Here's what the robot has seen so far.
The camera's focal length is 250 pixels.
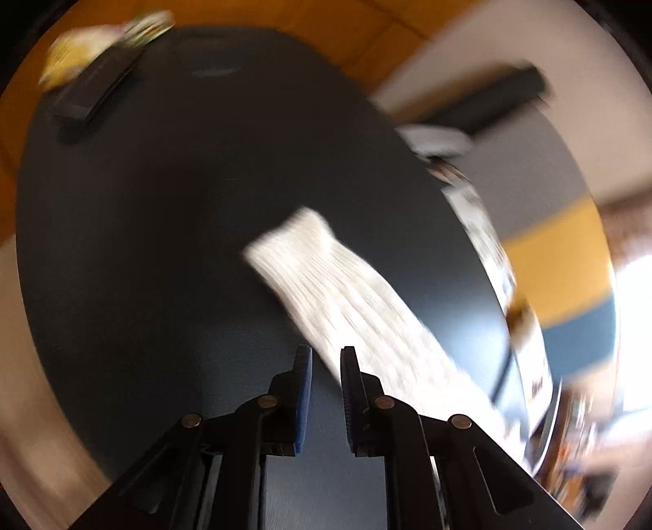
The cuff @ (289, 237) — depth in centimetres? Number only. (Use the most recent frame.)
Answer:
20.6
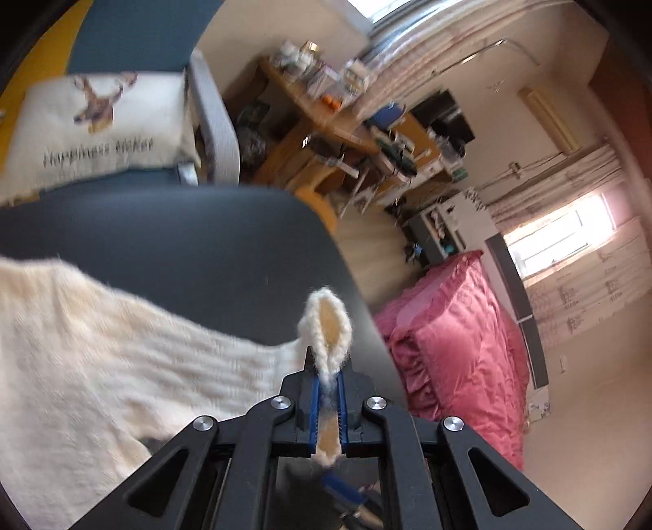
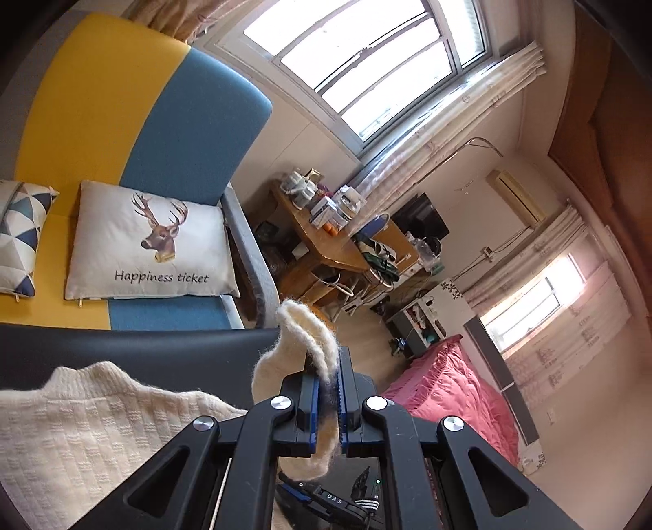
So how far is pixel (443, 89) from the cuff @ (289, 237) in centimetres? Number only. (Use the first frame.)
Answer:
122.9
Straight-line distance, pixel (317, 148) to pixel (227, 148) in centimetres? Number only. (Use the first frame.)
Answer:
10.9
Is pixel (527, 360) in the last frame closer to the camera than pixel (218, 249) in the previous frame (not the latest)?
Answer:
No.
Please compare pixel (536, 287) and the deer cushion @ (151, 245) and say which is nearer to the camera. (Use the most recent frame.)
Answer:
deer cushion @ (151, 245)
